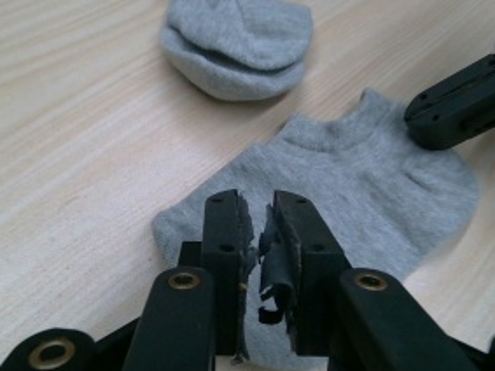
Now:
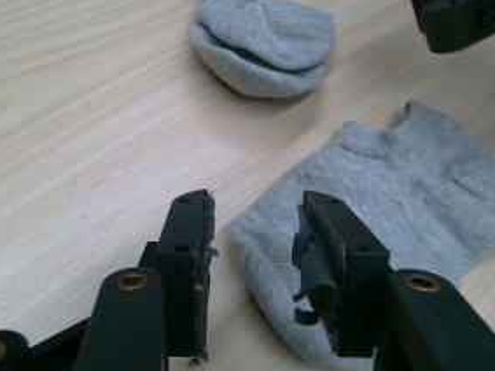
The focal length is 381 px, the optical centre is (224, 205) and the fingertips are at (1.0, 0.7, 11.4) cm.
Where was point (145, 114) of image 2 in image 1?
[116, 126]
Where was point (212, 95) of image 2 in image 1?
[186, 101]
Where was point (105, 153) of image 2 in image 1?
[75, 170]
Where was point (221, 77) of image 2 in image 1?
[194, 83]
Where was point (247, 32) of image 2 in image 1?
[219, 33]
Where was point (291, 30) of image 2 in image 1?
[266, 28]
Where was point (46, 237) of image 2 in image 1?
[14, 264]
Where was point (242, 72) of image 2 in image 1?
[213, 77]
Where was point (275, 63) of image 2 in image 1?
[250, 64]
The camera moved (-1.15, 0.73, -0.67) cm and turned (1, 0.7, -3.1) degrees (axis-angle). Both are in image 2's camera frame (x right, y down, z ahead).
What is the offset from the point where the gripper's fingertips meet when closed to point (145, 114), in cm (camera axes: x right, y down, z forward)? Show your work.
In image 1: (116, 126)
Lens distortion: small
Corrected for the turn = (116, 126) rotated by (-1, -0.7, 3.1) degrees = (116, 127)
Shift in x = 116 - 145 = -29 px
Pixels from centre = 116 - 224 = -108 px
Depth = (focal length * move right - pixels from centre * move ahead) / shift = (381 * (-1.15) - (-108) * (-0.67)) / (-29) = (-438.15 - 72.36) / (-29) = -510.51 / (-29) = 17.6 cm
Right of the camera = (x - centre x) * depth / focal length = (145 - 224) * 17.6 / 381 = -3.6 cm
Down from the camera = (y - centre y) * depth / focal length = (114 - 205) * 17.6 / 381 = -4.2 cm
From the fingertips = (right, down, depth) - fingertips = (-3.6, -4.2, 17.6) - (1.0, 0.7, 11.4) = (-4.6, -4.9, 6.2) cm
Between the fingers? no
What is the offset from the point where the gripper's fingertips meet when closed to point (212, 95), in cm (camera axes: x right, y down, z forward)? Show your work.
In image 1: (186, 101)
Lens distortion: small
Corrected for the turn = (186, 101) rotated by (-1, -0.7, 3.1) degrees = (187, 106)
Shift in x = 187 - 212 = -25 px
Pixels from centre = 187 - 224 = -37 px
Depth = (focal length * move right - pixels from centre * move ahead) / shift = (381 * (-1.15) - (-37) * (-0.67)) / (-25) = (-438.15 - 24.79) / (-25) = -462.94 / (-25) = 18.5 cm
Right of the camera = (x - centre x) * depth / focal length = (212 - 224) * 18.5 / 381 = -0.6 cm
Down from the camera = (y - centre y) * depth / focal length = (95 - 205) * 18.5 / 381 = -5.3 cm
From the fingertips = (right, down, depth) - fingertips = (-0.6, -5.3, 18.5) - (1.0, 0.7, 11.4) = (-1.6, -6.0, 7.1) cm
Between the fingers? no
